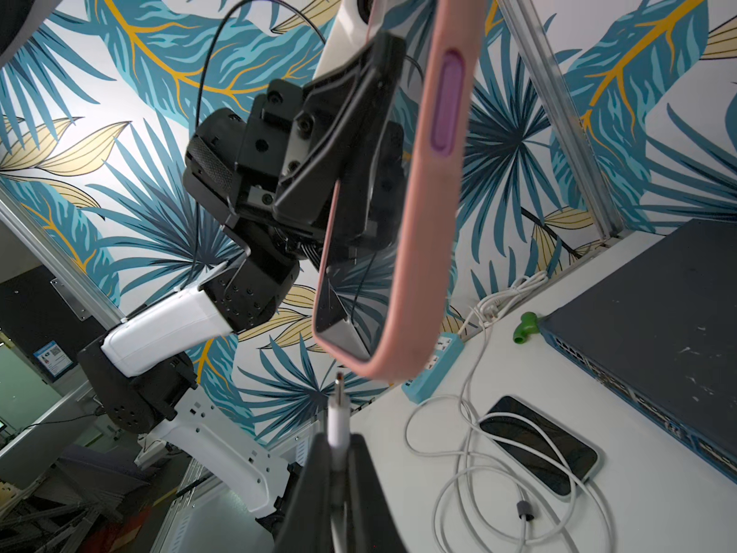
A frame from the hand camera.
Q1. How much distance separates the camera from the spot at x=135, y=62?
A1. about 52.8 centimetres

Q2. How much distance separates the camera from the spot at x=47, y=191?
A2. about 57.2 centimetres

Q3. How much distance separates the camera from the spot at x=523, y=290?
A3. about 72.4 centimetres

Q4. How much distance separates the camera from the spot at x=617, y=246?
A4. about 67.6 centimetres

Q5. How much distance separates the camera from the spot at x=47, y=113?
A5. about 53.3 centimetres

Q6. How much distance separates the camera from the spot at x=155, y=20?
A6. about 51.3 centimetres

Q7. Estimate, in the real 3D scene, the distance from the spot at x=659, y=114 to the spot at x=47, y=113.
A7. about 106.6 centimetres

